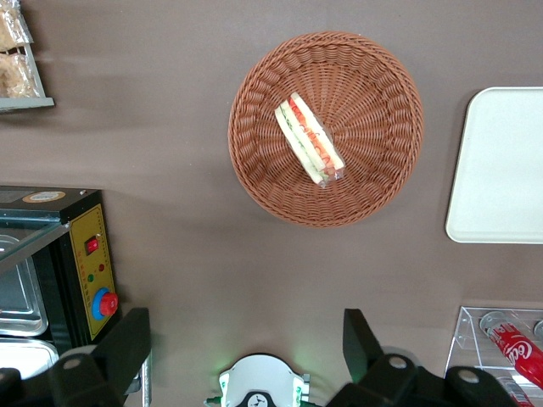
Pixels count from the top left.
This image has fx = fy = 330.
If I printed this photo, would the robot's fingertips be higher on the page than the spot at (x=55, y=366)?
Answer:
Yes.
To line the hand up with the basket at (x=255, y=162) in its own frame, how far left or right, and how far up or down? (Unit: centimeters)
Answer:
The alignment correction needed for the basket at (x=255, y=162) in the end effector's frame is 1.6 centimeters to the left and 6.3 centimeters up.
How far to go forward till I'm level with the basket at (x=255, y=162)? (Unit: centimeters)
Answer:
Estimated 40.2 centimeters.
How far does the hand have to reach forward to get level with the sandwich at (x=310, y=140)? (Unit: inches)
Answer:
12.6 inches or so.
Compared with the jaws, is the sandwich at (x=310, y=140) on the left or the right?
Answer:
It's right for the sandwich at (x=310, y=140).
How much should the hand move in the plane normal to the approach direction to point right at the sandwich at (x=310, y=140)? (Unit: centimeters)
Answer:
It's 6.5 centimeters to the right and 9.6 centimeters up.
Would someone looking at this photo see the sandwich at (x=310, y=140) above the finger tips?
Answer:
Yes.
